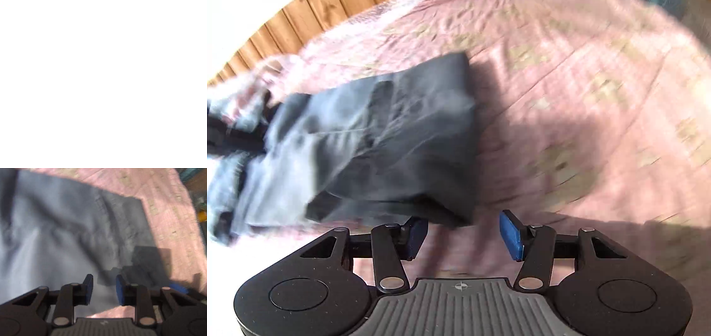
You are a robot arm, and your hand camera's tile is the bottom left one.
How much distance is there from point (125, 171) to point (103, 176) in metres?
0.105

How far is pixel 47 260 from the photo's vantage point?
7.95 inches

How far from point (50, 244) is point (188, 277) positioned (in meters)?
0.448

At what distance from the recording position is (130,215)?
0.338 metres

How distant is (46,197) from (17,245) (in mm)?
101

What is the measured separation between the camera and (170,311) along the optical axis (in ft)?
0.227

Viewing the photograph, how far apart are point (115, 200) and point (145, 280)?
197 millimetres

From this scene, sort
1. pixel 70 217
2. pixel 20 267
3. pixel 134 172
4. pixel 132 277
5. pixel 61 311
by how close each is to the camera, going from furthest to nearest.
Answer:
pixel 134 172 → pixel 132 277 → pixel 70 217 → pixel 20 267 → pixel 61 311

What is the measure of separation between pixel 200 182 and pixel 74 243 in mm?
908

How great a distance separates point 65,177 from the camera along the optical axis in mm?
269

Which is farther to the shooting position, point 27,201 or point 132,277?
point 132,277

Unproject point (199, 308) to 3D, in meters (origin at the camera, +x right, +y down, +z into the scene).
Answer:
(0.054, 0.032, 0.063)

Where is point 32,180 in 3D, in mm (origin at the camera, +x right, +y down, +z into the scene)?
(-132, -132, 219)

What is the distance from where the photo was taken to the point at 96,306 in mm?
235

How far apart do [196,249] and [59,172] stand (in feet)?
1.905

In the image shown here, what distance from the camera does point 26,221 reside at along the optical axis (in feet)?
0.633

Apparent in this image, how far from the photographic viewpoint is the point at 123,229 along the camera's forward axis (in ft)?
1.031

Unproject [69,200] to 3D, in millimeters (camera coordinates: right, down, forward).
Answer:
(-64, -97, 253)

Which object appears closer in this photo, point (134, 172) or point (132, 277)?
point (132, 277)

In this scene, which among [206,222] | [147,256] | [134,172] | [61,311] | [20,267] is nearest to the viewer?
[61,311]

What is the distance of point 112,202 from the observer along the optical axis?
31.1cm

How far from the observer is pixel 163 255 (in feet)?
1.244

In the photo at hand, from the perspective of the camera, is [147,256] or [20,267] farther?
[147,256]
